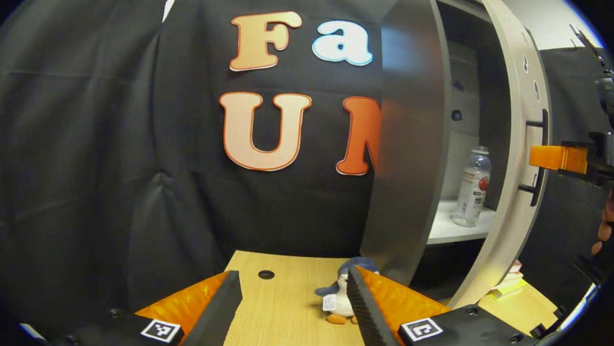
is the spot at (x=438, y=232) behind the spot at (x=203, y=63) depth-wise
A: Yes B: No
Answer: B
Where along the depth axis is the spot at (x=142, y=252), counting from the camera?
A: 33cm B: 62cm
Answer: B
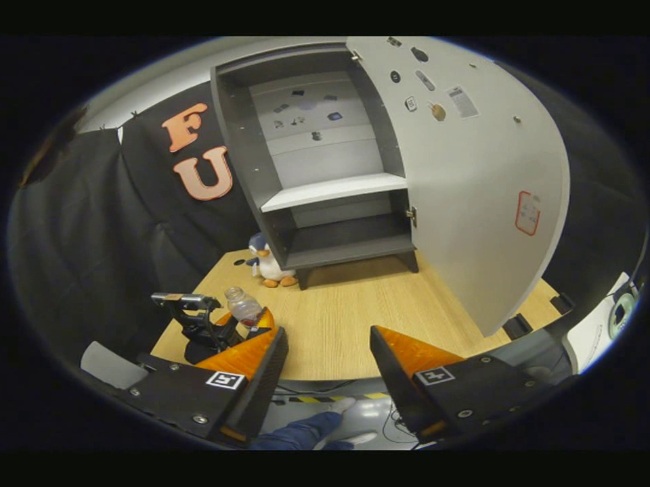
is the spot at (x=290, y=134) behind the spot at (x=504, y=235) depth-wise
A: No B: Yes
Answer: B
Where along the depth axis is the spot at (x=358, y=109), counting from the camera?
A: 36cm B: 70cm
Answer: B
